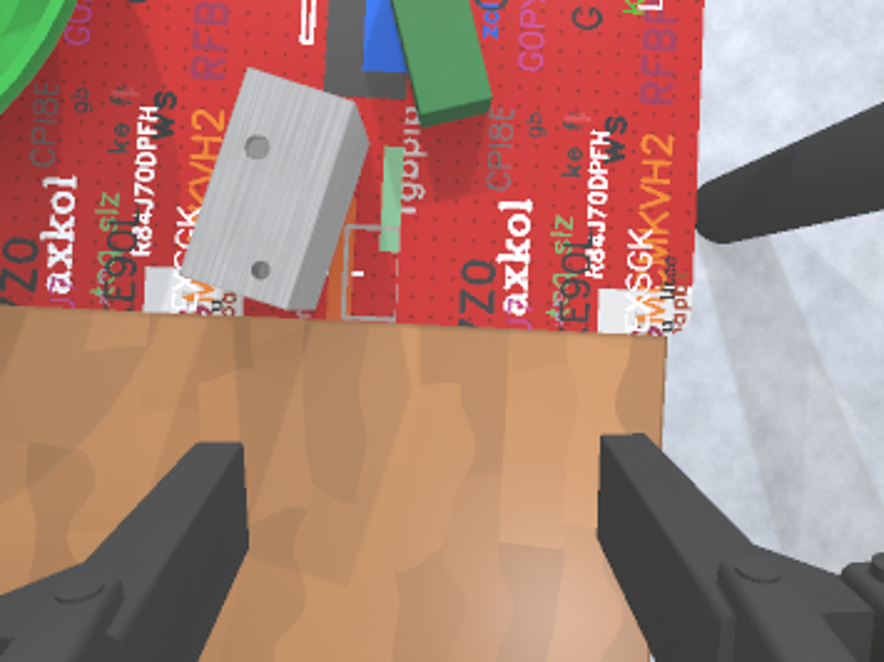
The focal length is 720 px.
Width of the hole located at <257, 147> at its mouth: 0.8 centimeters
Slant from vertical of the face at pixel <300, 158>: 90°
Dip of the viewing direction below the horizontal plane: 88°
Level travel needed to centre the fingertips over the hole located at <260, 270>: 7.0 centimeters
